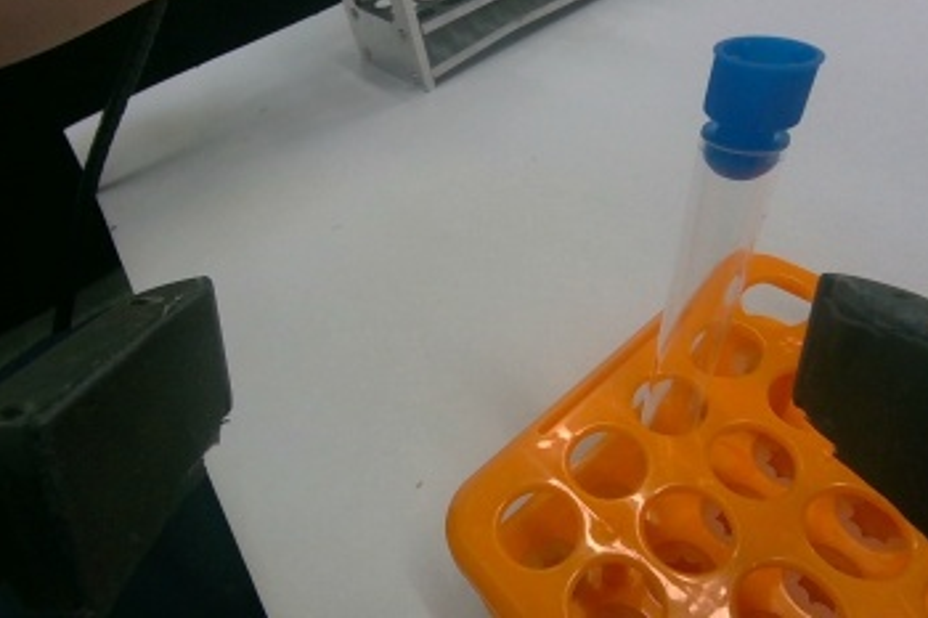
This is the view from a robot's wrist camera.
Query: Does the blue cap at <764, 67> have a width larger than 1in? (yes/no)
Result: no
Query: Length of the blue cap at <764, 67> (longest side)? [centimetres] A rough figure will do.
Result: Looks like 2cm.
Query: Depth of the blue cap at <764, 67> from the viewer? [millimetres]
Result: Somewhere near 87mm.
